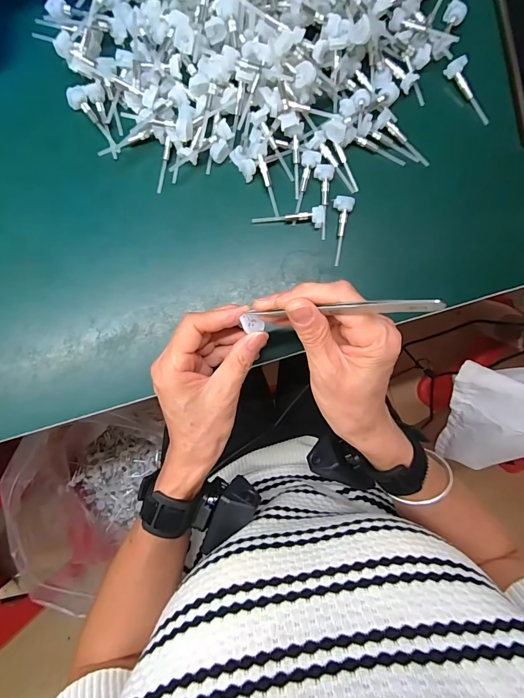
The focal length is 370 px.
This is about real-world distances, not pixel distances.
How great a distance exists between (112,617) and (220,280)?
30.4cm

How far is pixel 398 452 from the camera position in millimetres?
279

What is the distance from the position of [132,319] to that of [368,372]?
21.9 centimetres

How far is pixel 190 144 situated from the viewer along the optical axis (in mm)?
335

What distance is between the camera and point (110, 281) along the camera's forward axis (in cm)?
34.3

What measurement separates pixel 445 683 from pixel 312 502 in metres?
0.164

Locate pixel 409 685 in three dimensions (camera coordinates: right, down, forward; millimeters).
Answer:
(74, 169, 183)

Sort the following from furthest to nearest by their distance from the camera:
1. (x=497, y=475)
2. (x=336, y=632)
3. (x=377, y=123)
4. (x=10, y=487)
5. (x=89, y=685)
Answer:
(x=497, y=475) → (x=10, y=487) → (x=377, y=123) → (x=89, y=685) → (x=336, y=632)

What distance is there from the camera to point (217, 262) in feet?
1.145

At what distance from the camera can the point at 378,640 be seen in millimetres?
204

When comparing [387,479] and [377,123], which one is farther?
[377,123]

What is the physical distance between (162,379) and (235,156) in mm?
224

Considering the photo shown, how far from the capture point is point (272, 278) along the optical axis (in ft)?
1.138

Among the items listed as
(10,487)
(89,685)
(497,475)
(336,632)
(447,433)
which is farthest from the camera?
(497,475)

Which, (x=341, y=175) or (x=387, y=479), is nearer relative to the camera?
(x=387, y=479)

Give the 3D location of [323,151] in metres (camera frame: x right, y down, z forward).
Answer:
(0.058, -0.186, 0.344)

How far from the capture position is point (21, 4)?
0.341 m

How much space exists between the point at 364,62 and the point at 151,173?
227mm

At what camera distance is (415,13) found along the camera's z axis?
1.127ft

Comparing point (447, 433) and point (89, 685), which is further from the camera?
point (447, 433)

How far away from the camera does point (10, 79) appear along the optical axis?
0.349 m

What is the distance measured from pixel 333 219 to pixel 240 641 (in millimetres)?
332

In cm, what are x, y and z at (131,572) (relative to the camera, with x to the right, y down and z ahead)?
(-10.7, 18.4, 30.1)
